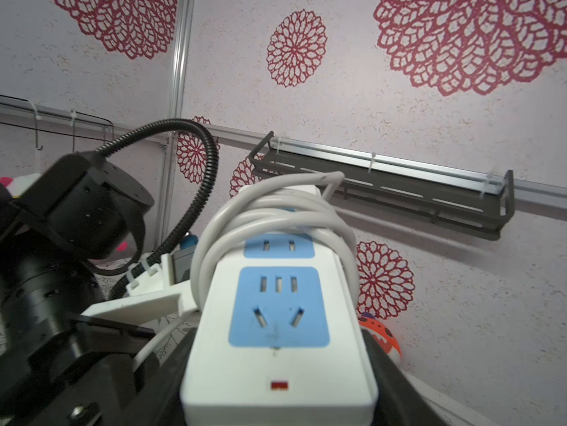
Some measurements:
Input: The point at (x=11, y=142) or the point at (x=487, y=81): which one is farther away from the camera?
Output: point at (x=11, y=142)
Input: am i right that the point at (x=308, y=82) is further from camera than the point at (x=559, y=348)
Return a boolean.
Output: true
Input: How far away does the point at (x=247, y=105) sit from the point where this was shot? In cm, please.
Output: 69.5
Input: Estimate depth: the point at (x=548, y=153). In cm, please.
Output: 40.4
